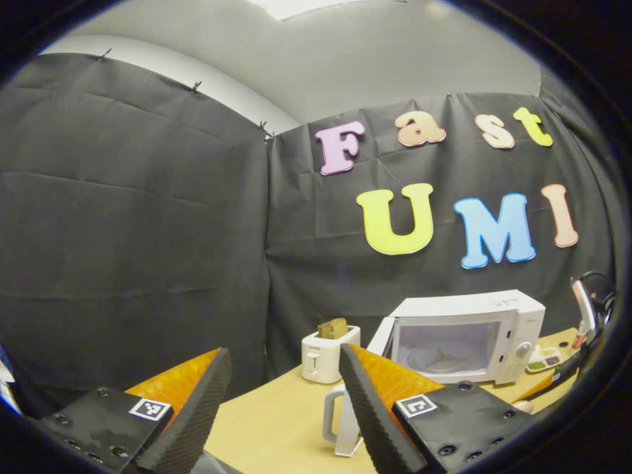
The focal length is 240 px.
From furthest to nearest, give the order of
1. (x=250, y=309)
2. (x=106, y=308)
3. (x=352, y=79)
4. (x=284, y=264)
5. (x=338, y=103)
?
1. (x=338, y=103)
2. (x=352, y=79)
3. (x=284, y=264)
4. (x=250, y=309)
5. (x=106, y=308)

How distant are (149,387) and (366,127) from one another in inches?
56.32

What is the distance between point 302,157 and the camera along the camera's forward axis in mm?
1298

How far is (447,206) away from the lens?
0.89 metres

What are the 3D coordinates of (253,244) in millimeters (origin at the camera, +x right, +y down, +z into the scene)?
(-297, 39, 1077)

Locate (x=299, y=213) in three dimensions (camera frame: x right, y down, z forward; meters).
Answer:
(-0.083, -0.138, 1.164)

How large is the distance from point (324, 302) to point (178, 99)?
53.35 inches

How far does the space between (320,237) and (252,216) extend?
355 mm

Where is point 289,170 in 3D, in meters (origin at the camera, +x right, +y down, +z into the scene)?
(-0.148, -0.444, 1.297)

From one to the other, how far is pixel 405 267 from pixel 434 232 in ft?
0.68

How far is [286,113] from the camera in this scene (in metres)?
2.78

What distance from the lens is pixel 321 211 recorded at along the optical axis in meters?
1.13

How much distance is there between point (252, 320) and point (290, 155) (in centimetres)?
108.2

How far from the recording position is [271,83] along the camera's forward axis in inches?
86.72

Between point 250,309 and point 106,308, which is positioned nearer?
point 106,308

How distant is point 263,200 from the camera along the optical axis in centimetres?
121.4

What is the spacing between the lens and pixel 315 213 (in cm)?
114.3

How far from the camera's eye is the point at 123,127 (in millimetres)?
564

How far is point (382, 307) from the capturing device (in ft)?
2.97

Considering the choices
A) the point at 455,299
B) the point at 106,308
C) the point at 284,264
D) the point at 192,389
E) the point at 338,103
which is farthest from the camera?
the point at 338,103

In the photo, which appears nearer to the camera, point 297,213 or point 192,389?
point 192,389

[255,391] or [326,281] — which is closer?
[255,391]

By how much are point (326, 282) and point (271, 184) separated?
2.299 ft
